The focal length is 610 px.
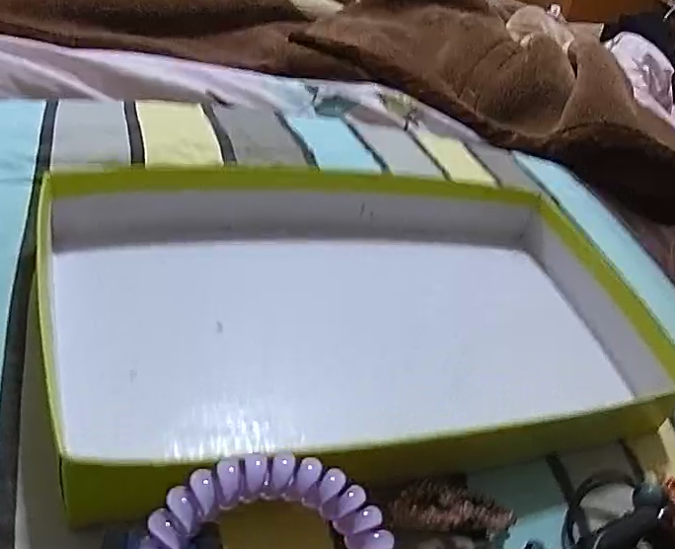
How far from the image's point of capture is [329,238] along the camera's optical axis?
30.3 cm

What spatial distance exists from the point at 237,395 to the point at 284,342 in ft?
0.116

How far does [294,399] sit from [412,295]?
0.094 meters

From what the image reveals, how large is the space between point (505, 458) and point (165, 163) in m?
0.226

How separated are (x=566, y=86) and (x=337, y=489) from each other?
2.227ft

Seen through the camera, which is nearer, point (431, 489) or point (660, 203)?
point (431, 489)

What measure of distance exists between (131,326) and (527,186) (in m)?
0.339

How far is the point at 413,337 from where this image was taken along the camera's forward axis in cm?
26.1

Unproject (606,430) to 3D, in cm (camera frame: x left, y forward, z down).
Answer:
(-11.7, 23.4, 5.8)

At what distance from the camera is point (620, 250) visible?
416mm

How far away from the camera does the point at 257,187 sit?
28.1 cm

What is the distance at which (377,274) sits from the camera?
28.9cm

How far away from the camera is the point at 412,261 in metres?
0.309

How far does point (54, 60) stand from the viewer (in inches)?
20.13

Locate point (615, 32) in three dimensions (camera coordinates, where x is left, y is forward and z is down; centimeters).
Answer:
(-85.5, 155.7, -72.1)

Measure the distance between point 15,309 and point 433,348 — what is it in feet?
0.567

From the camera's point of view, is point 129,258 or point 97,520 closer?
point 97,520

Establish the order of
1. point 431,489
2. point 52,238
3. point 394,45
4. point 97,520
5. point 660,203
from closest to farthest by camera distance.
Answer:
point 97,520 → point 431,489 → point 52,238 → point 660,203 → point 394,45

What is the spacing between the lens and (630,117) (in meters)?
0.610

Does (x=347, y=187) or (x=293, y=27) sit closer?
(x=347, y=187)

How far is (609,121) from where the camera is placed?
594 millimetres

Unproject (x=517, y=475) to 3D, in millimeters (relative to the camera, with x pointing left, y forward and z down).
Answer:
(-73, 220, 72)

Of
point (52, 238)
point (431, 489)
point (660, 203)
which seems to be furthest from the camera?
point (660, 203)
